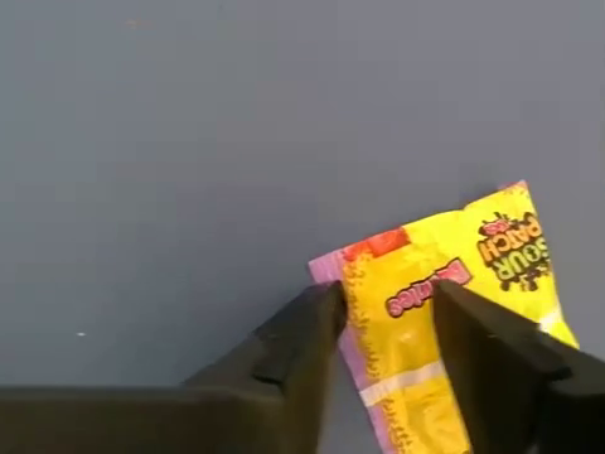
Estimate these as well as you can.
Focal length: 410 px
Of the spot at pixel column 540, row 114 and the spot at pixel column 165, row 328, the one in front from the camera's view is the spot at pixel column 165, row 328.
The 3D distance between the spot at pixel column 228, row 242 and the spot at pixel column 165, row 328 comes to 1 in.
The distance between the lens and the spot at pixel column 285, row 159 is 4 in.
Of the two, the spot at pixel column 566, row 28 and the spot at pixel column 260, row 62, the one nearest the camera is the spot at pixel column 260, row 62.
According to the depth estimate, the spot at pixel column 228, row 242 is 4 in from the camera.
